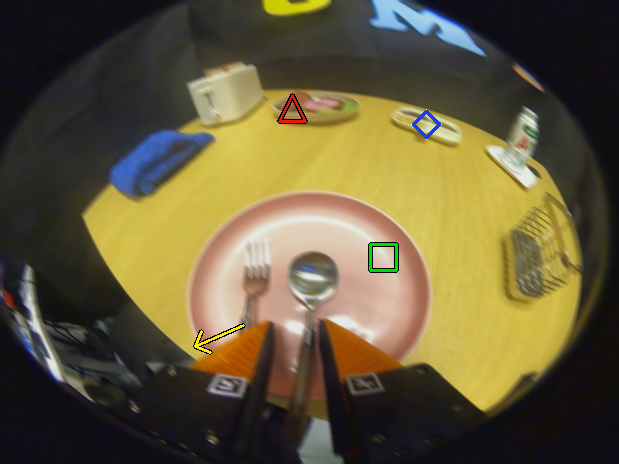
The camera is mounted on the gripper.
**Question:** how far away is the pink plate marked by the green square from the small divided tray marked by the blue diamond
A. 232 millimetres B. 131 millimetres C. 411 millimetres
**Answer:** C. 411 millimetres

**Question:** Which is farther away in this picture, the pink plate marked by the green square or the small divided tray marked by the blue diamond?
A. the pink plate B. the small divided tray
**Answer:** B. the small divided tray

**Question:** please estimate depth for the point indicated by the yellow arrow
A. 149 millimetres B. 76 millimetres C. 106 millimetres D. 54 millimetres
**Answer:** A. 149 millimetres

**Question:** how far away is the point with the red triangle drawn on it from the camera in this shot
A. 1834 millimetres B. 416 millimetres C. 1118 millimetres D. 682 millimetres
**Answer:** B. 416 millimetres

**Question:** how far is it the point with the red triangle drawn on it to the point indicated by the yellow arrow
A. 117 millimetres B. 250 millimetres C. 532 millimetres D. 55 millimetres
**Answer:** C. 532 millimetres

